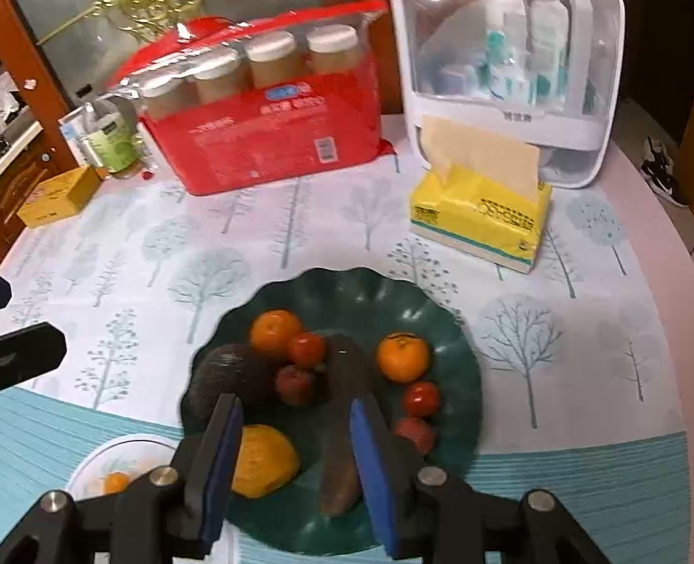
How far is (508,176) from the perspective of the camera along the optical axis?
0.339 metres

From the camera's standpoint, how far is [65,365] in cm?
34.5

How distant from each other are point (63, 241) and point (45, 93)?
348 millimetres

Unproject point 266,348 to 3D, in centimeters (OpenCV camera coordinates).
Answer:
(-6.5, 5.4, 29.4)

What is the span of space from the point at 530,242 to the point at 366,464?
0.287 m

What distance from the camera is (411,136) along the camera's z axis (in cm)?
42.4

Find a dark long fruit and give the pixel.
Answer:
(344, 437)

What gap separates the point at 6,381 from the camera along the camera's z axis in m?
0.082

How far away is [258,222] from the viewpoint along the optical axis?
442mm

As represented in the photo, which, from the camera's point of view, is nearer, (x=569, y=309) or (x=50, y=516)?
(x=50, y=516)

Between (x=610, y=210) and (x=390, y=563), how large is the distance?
0.454 metres

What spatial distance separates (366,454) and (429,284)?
0.896 feet

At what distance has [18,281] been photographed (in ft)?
1.531

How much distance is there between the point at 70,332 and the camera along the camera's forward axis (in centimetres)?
37.7

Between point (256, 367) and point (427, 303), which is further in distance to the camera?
point (427, 303)

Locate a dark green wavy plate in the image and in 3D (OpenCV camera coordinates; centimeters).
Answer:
[454,339], at (8.7, 4.4, 28.9)

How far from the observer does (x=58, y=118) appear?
56.1 centimetres

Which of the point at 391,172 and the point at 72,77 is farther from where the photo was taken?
the point at 72,77

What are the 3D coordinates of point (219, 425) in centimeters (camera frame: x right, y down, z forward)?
(-3.4, 3.9, 9.3)
